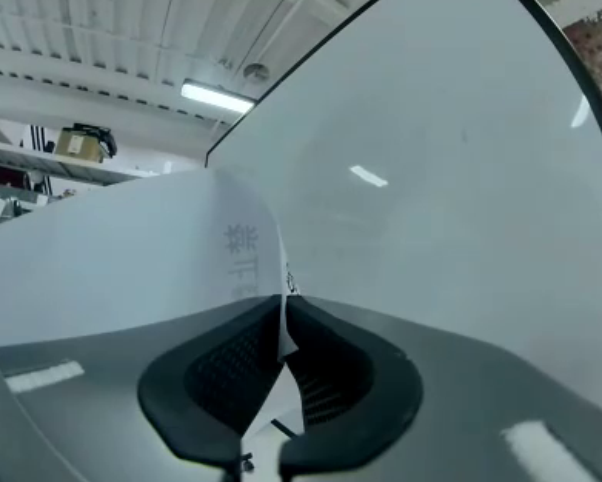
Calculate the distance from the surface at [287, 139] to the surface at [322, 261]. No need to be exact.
295 millimetres
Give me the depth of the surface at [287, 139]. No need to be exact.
502 millimetres
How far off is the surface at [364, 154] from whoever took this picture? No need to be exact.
340 millimetres
